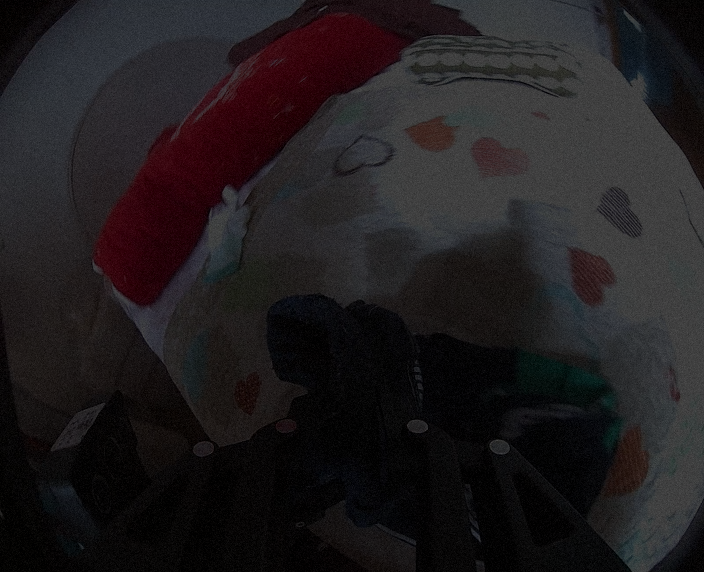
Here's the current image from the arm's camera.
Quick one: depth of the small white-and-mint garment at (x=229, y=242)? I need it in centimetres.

Roughly 38.7cm

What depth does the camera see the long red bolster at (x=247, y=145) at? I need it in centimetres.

Roughly 45.2cm

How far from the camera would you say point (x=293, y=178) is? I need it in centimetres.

Roughly 41.3cm

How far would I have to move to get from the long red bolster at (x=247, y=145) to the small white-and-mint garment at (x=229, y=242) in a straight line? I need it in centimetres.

Roughly 23.3cm

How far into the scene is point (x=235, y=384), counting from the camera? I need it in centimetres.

Roughly 27.9cm

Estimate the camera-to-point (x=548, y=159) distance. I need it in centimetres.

Roughly 23.0cm

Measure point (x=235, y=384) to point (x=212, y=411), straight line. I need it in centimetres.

Roughly 5.1cm

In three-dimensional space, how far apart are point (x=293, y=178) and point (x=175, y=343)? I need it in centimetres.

Roughly 32.4cm

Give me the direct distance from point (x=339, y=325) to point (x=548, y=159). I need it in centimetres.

Roughly 33.3cm

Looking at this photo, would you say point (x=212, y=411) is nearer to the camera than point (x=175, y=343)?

Yes

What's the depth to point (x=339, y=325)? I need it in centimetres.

Roughly 11.7cm

